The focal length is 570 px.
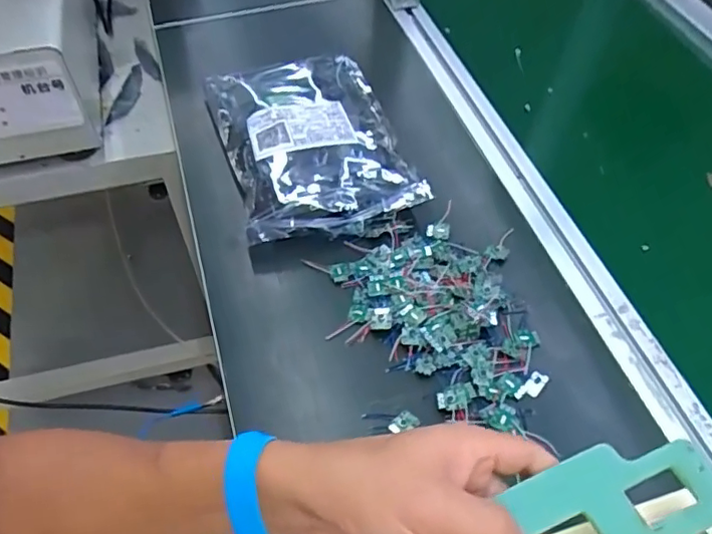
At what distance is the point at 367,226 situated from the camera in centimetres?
52.8

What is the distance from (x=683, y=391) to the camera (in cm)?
43.5

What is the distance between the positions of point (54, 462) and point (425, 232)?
0.347m

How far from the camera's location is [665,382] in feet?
1.447

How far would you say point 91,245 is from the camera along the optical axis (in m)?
1.364

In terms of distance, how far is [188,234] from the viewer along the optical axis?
86.0 centimetres

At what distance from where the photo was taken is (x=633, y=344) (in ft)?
1.516

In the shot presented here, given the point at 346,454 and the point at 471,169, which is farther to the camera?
the point at 471,169

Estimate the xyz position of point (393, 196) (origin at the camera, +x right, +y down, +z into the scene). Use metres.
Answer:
(0.033, -0.064, 0.534)

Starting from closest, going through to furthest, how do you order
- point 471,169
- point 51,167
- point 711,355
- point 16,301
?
point 471,169
point 51,167
point 711,355
point 16,301

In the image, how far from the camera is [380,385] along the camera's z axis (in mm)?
438

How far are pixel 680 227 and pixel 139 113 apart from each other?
84.4 cm

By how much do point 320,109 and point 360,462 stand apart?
398 millimetres

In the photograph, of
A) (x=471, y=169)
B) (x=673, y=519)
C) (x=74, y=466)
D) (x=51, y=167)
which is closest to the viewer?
(x=673, y=519)

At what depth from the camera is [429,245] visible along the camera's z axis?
517mm

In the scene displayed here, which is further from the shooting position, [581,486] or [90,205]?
[90,205]

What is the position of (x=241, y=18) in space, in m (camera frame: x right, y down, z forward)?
(-0.149, -0.318, 0.760)

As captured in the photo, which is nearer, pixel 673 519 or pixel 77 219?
pixel 673 519

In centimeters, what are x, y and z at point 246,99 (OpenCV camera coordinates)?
(-11.6, -17.4, 61.3)

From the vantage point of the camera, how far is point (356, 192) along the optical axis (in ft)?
1.706

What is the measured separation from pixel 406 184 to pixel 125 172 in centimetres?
38.7

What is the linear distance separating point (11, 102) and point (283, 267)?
361 mm

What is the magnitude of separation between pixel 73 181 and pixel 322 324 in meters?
0.436
